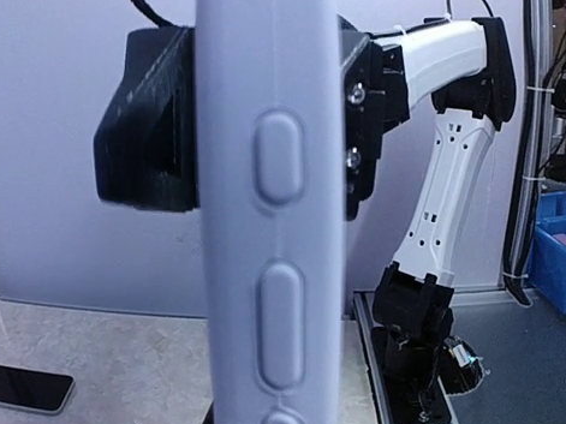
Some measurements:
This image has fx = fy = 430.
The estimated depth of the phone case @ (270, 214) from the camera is 1.8 in.
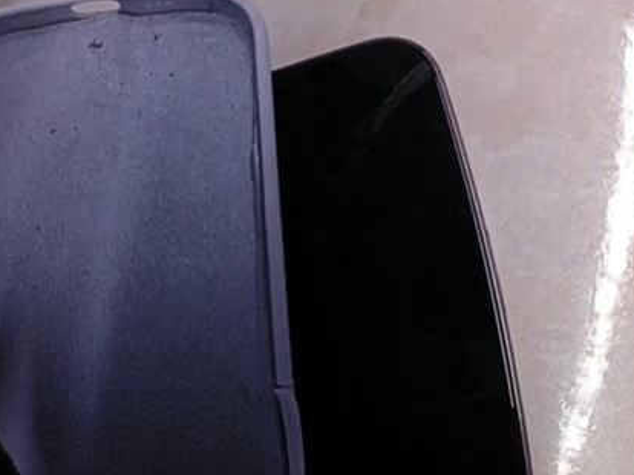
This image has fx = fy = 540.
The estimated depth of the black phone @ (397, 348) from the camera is 4.5 in.
